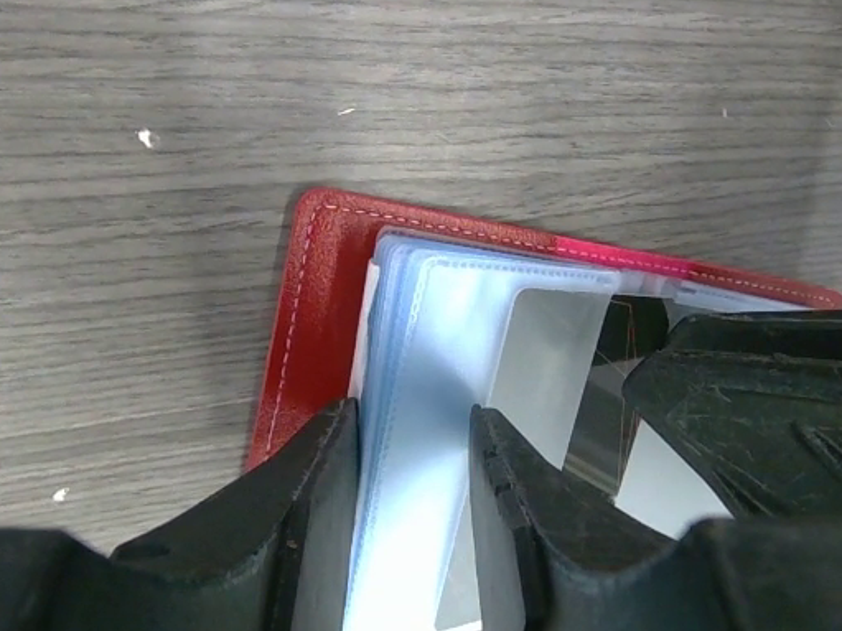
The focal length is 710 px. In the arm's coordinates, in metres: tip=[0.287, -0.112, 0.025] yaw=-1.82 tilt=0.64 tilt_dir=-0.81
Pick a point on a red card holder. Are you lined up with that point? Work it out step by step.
Red card holder: pixel (343, 219)
Spot straight below the gripper: (403, 411)
Gap right in the image ≈ -0.010 m
Gap up in the image ≈ 0.040 m
Image right, in the arm's axes = (cos(yaw), sin(yaw)) = (cos(-1.82), sin(-1.82)) = (-0.247, -0.969)
Image up, in the arm's axes = (-sin(yaw), cos(yaw)) = (0.969, -0.247)
Move = gap right * image right + gap up * image up = -0.010 * (-0.247, -0.969) + 0.040 * (0.969, -0.247) = (0.041, 0.000) m
Target = tip + move = (0.287, -0.112) + (0.041, 0.000) = (0.328, -0.112) m
Length of the move = sqrt(0.041^2 + 0.000^2) = 0.041 m
Lined up (within 0.02 m)? 0.041 >= 0.02, so no
